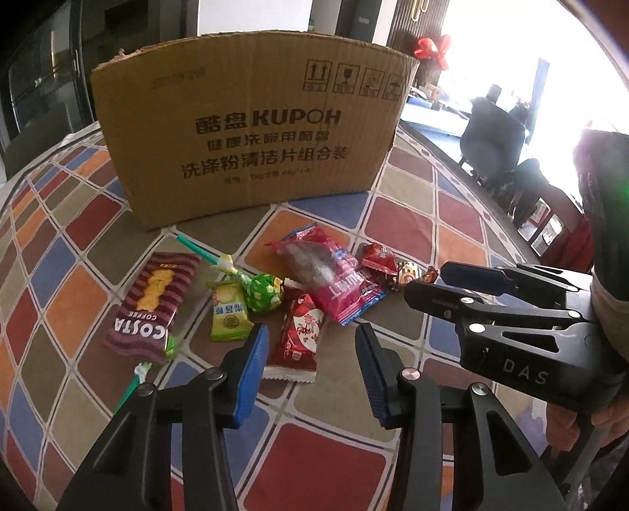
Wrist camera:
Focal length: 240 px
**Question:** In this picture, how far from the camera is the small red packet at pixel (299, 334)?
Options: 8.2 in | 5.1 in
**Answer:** 5.1 in

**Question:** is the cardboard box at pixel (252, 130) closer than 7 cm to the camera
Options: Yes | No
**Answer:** No

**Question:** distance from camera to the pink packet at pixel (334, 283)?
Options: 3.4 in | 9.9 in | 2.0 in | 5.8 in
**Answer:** 5.8 in

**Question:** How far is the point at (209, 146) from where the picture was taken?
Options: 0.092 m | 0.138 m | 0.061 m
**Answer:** 0.138 m

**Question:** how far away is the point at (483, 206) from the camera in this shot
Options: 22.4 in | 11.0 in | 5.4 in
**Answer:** 11.0 in

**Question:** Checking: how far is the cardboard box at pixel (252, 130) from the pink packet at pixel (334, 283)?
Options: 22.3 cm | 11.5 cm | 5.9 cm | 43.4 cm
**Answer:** 11.5 cm

